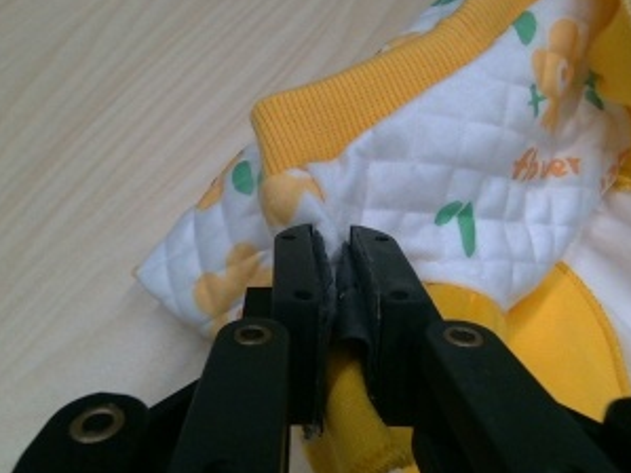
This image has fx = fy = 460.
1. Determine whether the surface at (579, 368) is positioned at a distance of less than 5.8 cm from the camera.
Nope
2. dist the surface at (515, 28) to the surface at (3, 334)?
18.2 cm
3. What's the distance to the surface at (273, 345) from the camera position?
6.8 cm
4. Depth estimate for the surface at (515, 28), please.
12.1 cm
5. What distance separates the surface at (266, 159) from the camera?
10.8 cm
